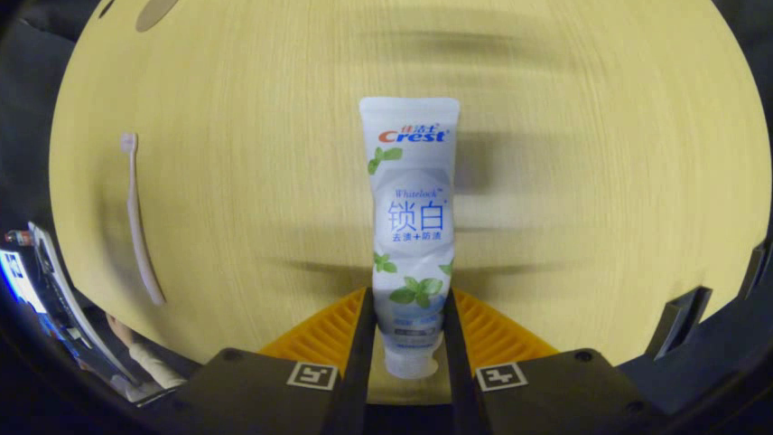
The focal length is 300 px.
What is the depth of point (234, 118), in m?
0.15
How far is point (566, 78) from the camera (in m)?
0.14
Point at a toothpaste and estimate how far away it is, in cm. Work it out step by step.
Location: (411, 217)
Endpoints: (374, 237), (453, 239)
Size in the image = √((453 − 374)² + (239 − 237)²) = 79 px
Actual size ≈ 3.2 cm
Depth = focal length × actual size ÷ size in the image = 300 × 3.2 ÷ 79 = 12.2 cm
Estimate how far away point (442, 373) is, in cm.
14.5
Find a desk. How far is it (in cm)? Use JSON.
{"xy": [596, 108], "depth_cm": 13.4}
